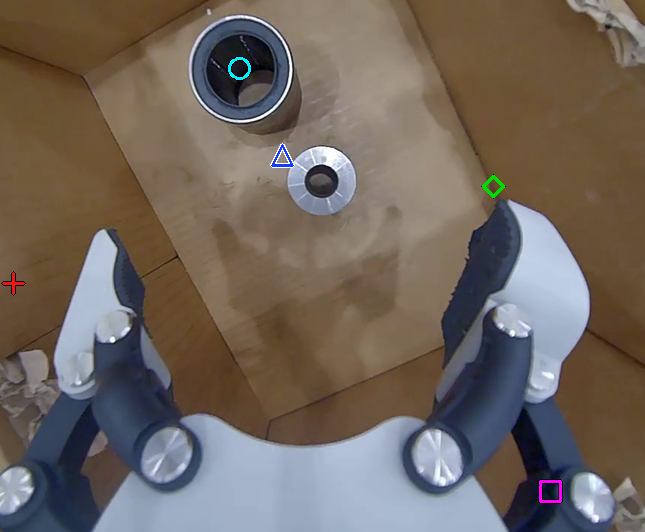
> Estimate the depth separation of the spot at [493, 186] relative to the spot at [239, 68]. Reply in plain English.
Estimated 1.4 inches.
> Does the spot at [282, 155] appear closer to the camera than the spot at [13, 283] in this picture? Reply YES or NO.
NO
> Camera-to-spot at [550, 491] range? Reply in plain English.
The spot at [550, 491] sits about 2.7 inches away.
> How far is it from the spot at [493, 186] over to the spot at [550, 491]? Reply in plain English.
Around 7.9 inches, point to point.
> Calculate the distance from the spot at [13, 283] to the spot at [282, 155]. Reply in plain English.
Roughly 6.2 inches.
